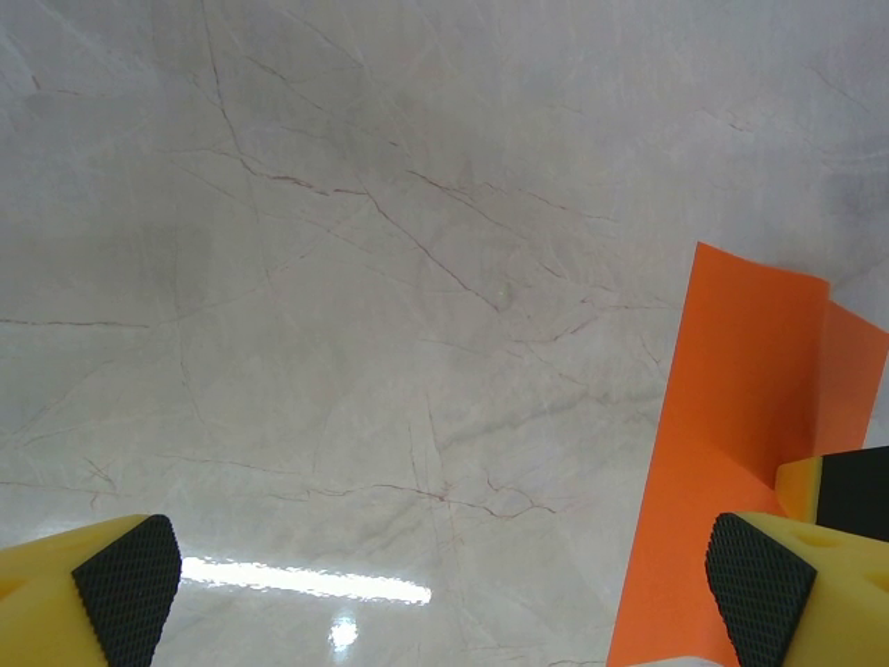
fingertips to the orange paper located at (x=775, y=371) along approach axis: 6.5 in
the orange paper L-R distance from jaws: 6.6 in right
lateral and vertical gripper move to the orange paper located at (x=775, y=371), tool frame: 6.6 in right; 2.4 in down
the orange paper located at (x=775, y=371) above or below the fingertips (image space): above
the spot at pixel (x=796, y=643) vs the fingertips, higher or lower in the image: lower
